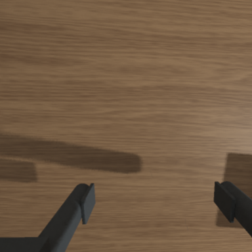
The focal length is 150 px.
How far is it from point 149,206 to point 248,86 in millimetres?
127

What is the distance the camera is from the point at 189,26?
10.8cm

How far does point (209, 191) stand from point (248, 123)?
6.5 centimetres

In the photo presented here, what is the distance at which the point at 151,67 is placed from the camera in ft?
0.366

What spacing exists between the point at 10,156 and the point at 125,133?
89 millimetres

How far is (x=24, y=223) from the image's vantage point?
12.7 centimetres

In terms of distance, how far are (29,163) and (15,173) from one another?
0.045 feet

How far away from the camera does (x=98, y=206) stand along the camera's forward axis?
125 millimetres

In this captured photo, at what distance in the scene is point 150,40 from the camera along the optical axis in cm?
10.9

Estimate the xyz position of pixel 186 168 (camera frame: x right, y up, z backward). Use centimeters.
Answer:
(5.1, -3.5, -12.0)

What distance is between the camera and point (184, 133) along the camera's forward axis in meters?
0.117

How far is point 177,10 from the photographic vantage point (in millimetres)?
107

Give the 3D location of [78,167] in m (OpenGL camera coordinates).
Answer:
(-0.037, -0.033, -0.121)

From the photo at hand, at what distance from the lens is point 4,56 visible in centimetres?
11.2

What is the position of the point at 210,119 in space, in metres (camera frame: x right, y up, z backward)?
(0.069, 0.005, -0.115)

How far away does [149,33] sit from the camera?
10.9cm
